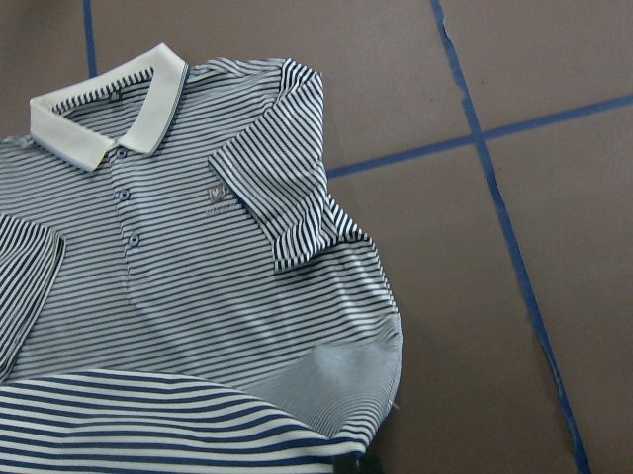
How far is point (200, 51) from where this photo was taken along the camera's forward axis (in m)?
0.525

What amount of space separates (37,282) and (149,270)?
0.119m

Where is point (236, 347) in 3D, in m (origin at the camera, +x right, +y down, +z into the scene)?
(-0.078, 0.107, 0.439)

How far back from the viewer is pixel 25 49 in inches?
21.77

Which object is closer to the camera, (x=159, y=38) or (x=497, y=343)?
(x=497, y=343)

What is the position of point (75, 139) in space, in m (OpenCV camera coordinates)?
(-0.267, -0.106, 0.503)

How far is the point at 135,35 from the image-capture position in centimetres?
54.0

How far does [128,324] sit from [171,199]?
5.25 inches

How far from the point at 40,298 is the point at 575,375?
0.518m

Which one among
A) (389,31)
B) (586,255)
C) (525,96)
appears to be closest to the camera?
(586,255)

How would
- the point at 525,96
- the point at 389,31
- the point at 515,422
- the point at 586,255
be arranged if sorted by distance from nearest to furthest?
the point at 515,422 < the point at 586,255 < the point at 525,96 < the point at 389,31

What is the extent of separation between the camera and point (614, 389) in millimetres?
395

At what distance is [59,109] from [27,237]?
14.8 cm

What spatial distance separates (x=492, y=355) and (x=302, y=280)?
18.8cm

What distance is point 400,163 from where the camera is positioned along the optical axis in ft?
1.532

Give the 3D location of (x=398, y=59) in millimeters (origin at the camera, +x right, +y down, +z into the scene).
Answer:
(87, -191, 495)

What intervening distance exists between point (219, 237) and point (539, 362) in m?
0.323

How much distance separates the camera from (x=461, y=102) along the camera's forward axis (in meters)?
0.474

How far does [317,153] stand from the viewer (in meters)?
0.469

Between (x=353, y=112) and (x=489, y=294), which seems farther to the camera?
(x=353, y=112)

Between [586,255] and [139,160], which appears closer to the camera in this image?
[586,255]

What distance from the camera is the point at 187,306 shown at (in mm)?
452

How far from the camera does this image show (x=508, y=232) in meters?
0.437
